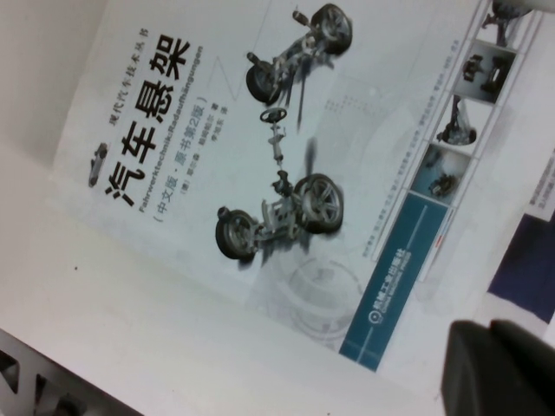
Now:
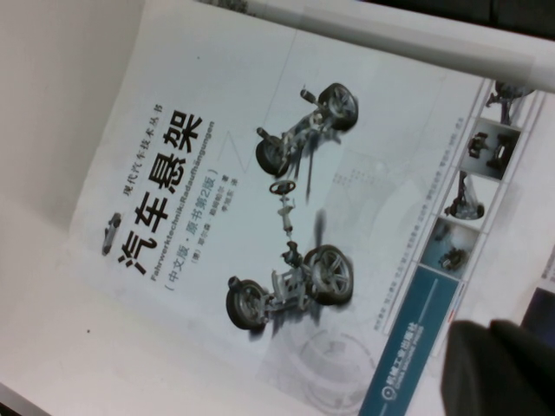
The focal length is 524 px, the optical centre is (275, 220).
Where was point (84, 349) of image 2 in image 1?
[73, 286]
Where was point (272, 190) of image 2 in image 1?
[263, 118]
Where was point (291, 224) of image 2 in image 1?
[282, 152]
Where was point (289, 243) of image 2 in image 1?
[279, 173]
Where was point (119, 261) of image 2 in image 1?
[106, 193]
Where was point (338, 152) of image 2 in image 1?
[331, 77]
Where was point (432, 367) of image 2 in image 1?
[418, 292]
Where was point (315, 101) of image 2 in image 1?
[307, 23]
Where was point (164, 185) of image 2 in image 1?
[151, 114]
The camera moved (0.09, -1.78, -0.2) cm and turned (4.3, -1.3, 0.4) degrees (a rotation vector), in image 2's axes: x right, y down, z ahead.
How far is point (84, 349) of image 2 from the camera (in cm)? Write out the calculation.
In image 1: (73, 286)
Lens distortion: small
Without the rotation = (73, 286) rotated by (-4.3, 1.3, -0.4) degrees = (85, 327)
Shift in y = 327 - 349 = -22 px
Pixels from centre = 327 - 220 = 107 px
Depth = (focal length * move down - pixels from centre * move ahead) / shift = (524 * (-1.78) - 107 * (-0.2)) / (-22) = (-932.72 - (-21.4)) / (-22) = -911.32 / (-22) = 41.4 cm
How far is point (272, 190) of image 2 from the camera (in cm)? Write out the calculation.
In image 1: (263, 118)
Lens distortion: small
Without the rotation = (263, 118) rotated by (-4.3, 1.3, -0.4) degrees = (274, 158)
Shift in y = 158 - 190 = -32 px
Pixels from centre = 158 - 220 = -62 px
Depth = (focal length * move down - pixels from centre * move ahead) / shift = (524 * (-1.78) - (-62) * (-0.2)) / (-32) = (-932.72 - 12.4) / (-32) = -945.12 / (-32) = 29.5 cm
